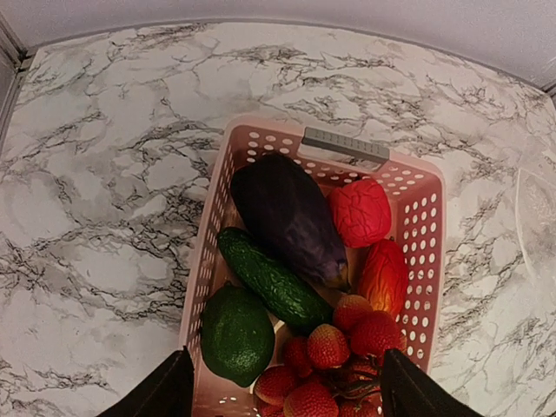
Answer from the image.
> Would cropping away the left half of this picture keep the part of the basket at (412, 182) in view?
yes
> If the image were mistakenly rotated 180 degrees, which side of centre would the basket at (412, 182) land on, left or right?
left
